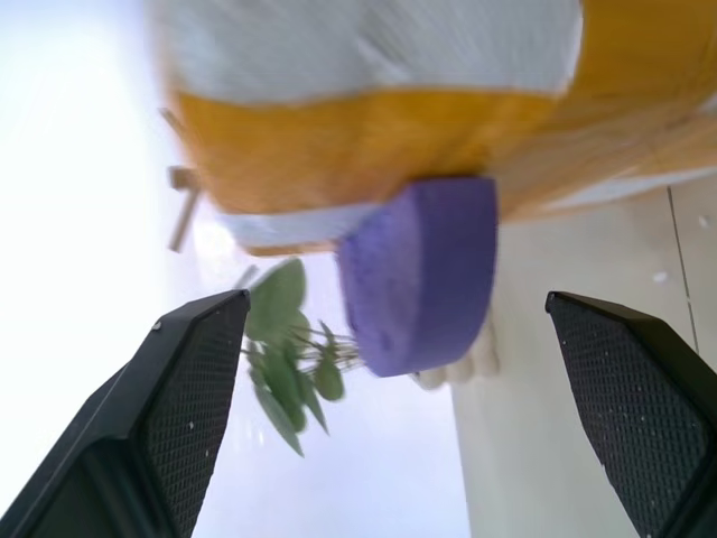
1. what depth is the point at (468, 130) at
Reply in plain English.
Close to 74mm.
2. Which of the point at (299, 411) and the point at (195, 352) is at the front, depth-wise? Reply in plain English.
Going with the point at (195, 352).
3. What's the length of the vector from the point at (299, 411) to the box located at (370, 112)? Reply in plain English.
It's about 367mm.
4. Seen from the camera, which is farther off, the box located at (370, 112) or the point at (329, 370)? Reply in plain English.
Probably the point at (329, 370).
5. depth of the point at (562, 38)
Reply in plain English.
That's 63mm.
6. Camera distance of the point at (266, 196)? Reply in plain English.
The point at (266, 196) sits about 87mm away.
7. Tell me how far into the scene the point at (337, 191) sits, measured from the camera. Reply in plain English.
It's 87mm away.
